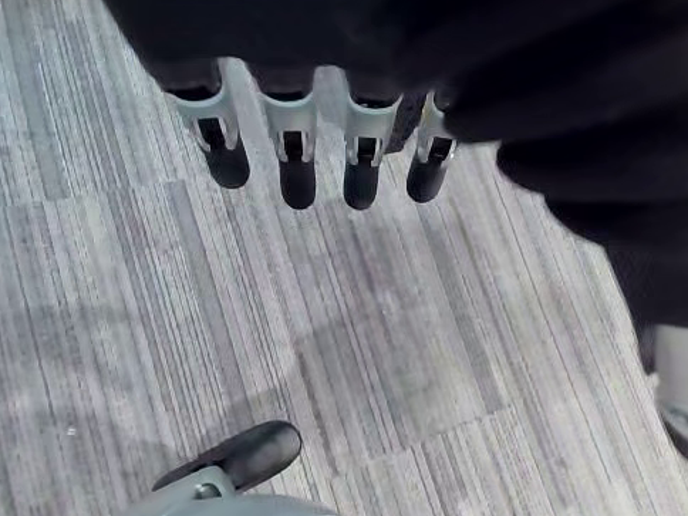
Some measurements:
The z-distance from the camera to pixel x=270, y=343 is 59.6 cm.
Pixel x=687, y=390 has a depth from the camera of 9.1 cm.
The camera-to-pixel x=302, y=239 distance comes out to 65.0 cm.
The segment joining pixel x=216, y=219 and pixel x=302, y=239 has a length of 12.1 cm.
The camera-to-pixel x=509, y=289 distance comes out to 69.8 cm.
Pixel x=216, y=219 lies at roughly 62.5 cm from the camera.
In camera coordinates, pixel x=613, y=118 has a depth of 5.7 cm.
